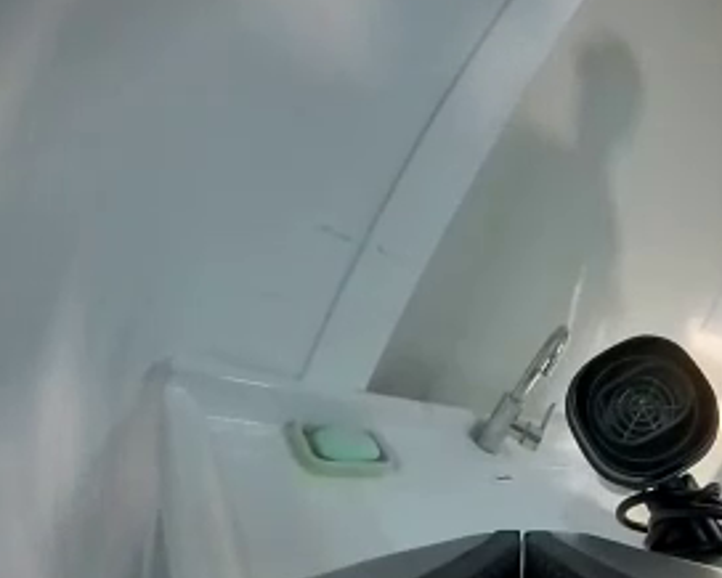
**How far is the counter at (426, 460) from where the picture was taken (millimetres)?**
547 millimeters

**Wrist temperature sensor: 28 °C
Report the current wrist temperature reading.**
The wrist temperature sensor reads 28 °C.

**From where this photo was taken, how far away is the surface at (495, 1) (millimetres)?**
448 millimeters

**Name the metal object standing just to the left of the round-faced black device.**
It is a shiny silver faucet with a small lever handle.

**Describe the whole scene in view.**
The camera looks over a white sink area with a silver faucet and a pale green bar of soap in a dish. A black device with a round grille and a coiled cord sits on the right, and a blurry shadow or reflection shows on the surface behind the faucet. The tips of a dark gripper are visible at the bottom edge.

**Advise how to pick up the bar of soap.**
Grip it gently by its opposite sides and lift it slowly, since soap can be slippery.

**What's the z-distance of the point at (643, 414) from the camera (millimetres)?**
144 millimeters

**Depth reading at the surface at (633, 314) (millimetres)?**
1036 millimeters

